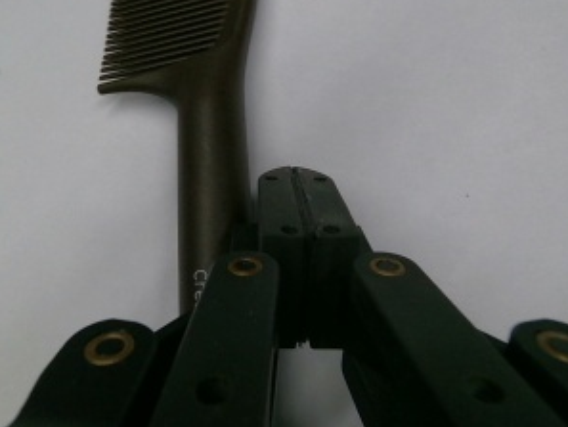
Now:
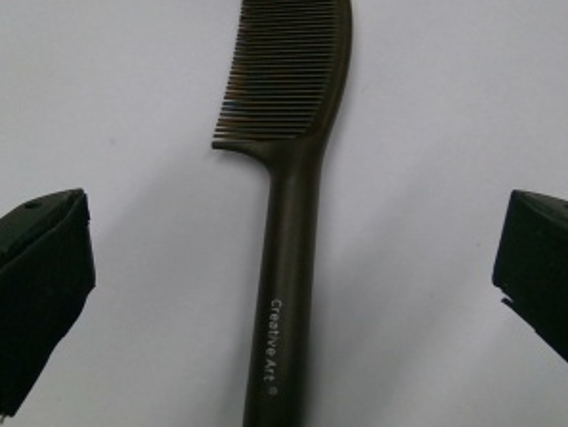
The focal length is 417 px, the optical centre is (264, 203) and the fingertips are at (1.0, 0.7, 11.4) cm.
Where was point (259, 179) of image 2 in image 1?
[164, 121]
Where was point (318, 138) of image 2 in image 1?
[232, 47]
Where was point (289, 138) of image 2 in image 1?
[195, 56]
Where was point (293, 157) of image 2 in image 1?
[203, 76]
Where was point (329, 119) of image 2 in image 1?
[244, 22]
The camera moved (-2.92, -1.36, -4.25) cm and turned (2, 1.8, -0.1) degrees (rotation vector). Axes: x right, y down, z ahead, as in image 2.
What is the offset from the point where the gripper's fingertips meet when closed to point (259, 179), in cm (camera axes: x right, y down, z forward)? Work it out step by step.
Match in image 1: (164, 121)
Lens distortion: small
With the camera's turn undone = (164, 121) rotated by (-2, -1.8, 0.1) degrees = (151, 135)
Shift in x = 151 − 259 = -108 px
Pixels from centre = 151 − 264 = -113 px
Depth = (focal length × move right − pixels from centre × move ahead) ÷ shift = (417 × (-2.92) − (-113) × (-4.25)) ÷ (-108) = (-1217.64 − 480.25) ÷ (-108) = -1697.89 ÷ (-108) = 15.7 cm
Right of the camera = (x − centre x) × depth ÷ focal length = (259 − 264) × 15.7 ÷ 417 = -0.2 cm
Down from the camera = (y − centre y) × depth ÷ focal length = (179 − 203) × 15.7 ÷ 417 = -0.9 cm
From the fingertips = (right, down, depth) − fingertips = (-0.2, -0.9, 15.7) − (1.0, 0.7, 11.4) = (-1.2, -1.6, 4.3) cm
Would the fingertips close on that exact spot? no
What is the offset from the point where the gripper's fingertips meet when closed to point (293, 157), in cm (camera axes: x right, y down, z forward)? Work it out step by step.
Match in image 1: (203, 76)
Lens distortion: small
With the camera's turn undone = (203, 76) rotated by (-2, -1.8, 0.1) degrees = (190, 91)
Shift in x = 190 − 293 = -103 px
Pixels from centre = 190 − 264 = -74 px
Depth = (focal length × move right − pixels from centre × move ahead) ÷ shift = (417 × (-2.92) − (-74) × (-4.25)) ÷ (-103) = (-1217.64 − 314.5) ÷ (-103) = -1532.14 ÷ (-103) = 14.9 cm
Right of the camera = (x − centre x) × depth ÷ focal length = (293 − 264) × 14.9 ÷ 417 = 1.0 cm
Down from the camera = (y − centre y) × depth ÷ focal length = (157 − 203) × 14.9 ÷ 417 = -1.6 cm
From the fingertips = (right, down, depth) − fingertips = (1.0, -1.6, 14.9) − (1.0, 0.7, 11.4) = (0.0, -2.3, 3.5) cm
Would the fingertips close on that exact spot? no
